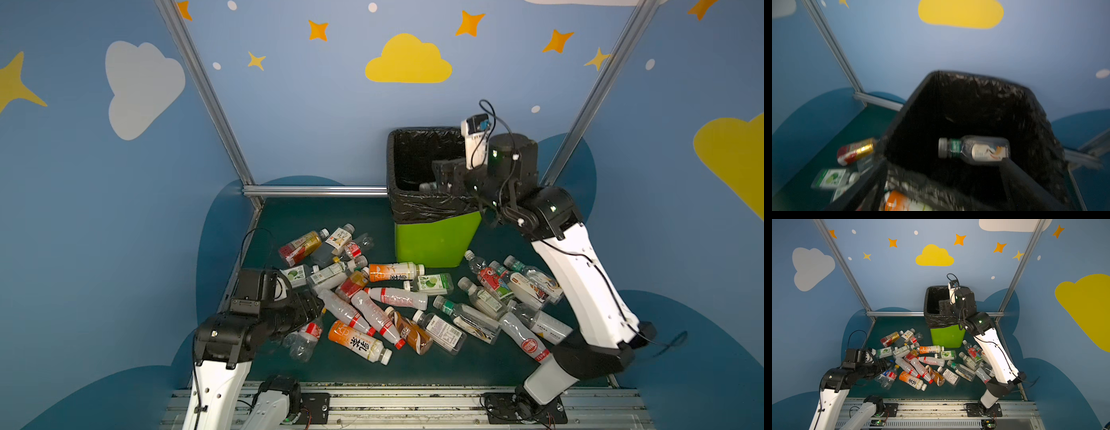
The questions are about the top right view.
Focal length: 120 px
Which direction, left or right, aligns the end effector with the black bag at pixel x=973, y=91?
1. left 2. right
2.

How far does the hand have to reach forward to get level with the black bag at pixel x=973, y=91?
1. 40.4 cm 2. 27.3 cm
2.

